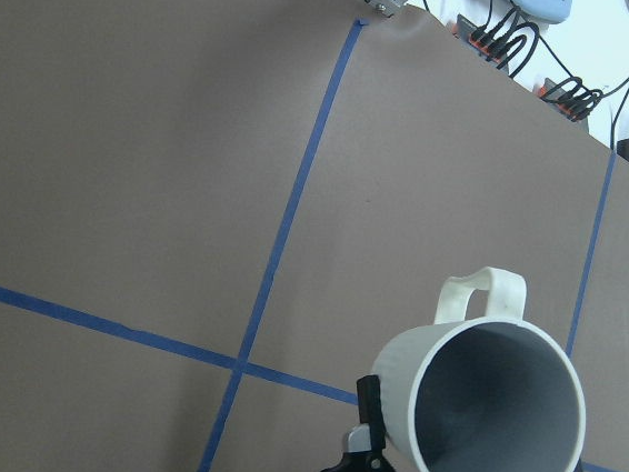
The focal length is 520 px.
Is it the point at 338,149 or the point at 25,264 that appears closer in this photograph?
the point at 25,264

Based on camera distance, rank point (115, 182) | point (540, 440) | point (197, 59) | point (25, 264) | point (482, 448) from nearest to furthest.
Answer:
1. point (540, 440)
2. point (482, 448)
3. point (25, 264)
4. point (115, 182)
5. point (197, 59)

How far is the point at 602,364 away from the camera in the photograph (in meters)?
0.644

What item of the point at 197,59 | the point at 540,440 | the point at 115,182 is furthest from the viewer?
the point at 197,59

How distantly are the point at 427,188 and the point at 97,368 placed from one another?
354mm

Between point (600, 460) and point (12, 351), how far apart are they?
662 mm

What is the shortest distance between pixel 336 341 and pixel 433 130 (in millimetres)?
247

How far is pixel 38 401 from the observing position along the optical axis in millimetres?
379

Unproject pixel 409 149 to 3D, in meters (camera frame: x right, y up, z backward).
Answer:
(0.099, 0.090, -0.536)

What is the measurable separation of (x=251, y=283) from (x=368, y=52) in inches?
10.23

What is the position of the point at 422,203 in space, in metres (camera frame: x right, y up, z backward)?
(0.113, 0.034, -0.539)

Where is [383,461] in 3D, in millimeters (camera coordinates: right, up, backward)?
(35, -112, -254)

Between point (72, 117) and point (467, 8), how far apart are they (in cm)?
55.0

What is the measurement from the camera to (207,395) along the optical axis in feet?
1.412

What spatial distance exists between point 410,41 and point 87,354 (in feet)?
1.407

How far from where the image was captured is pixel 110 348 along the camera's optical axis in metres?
0.402

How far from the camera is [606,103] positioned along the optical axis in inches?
33.08

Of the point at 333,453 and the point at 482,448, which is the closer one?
the point at 482,448

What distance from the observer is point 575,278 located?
0.632 meters

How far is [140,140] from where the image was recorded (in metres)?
0.423

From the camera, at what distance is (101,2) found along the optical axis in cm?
41.8

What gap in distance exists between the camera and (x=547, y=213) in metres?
0.618
